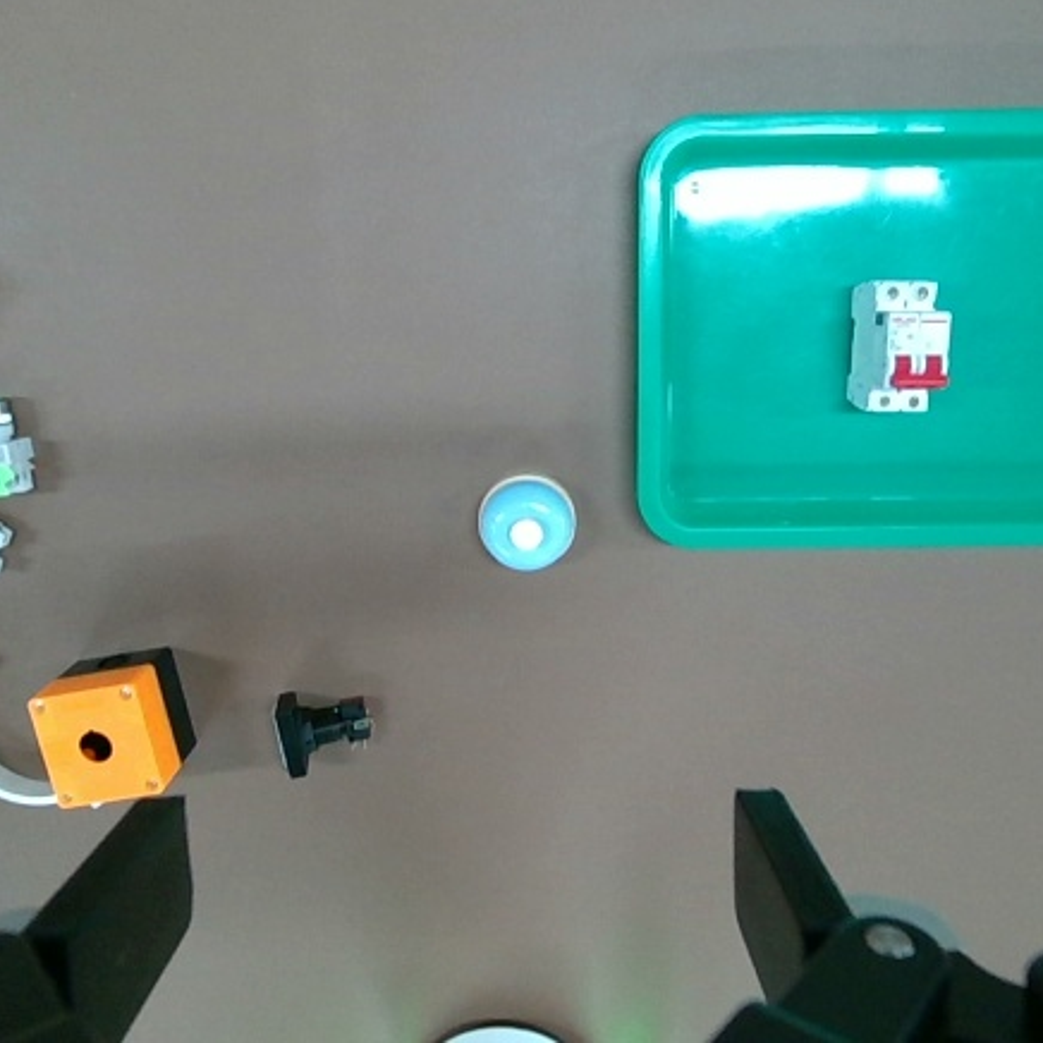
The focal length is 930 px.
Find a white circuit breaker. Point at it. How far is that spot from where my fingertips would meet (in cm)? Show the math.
Where the fingertips would meet: pixel (461, 809), depth ~ 16.4 cm
White circuit breaker: pixel (903, 336), depth ~ 52.7 cm
Forward = object depth - fingertip depth = 52.7 - 16.4 = 36.3 cm
Right of the fingertips ~ 22.8 cm
Down from the fingertips ~ -13.8 cm
Total distance = sqrt(forward**2 + right**2 + down**2) = sqrt(36.3**2 + 22.8**2 + (-13.8)**2) = 45.0 cm
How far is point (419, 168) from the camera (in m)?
0.578
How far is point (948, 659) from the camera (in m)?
0.633
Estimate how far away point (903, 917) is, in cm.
67.5
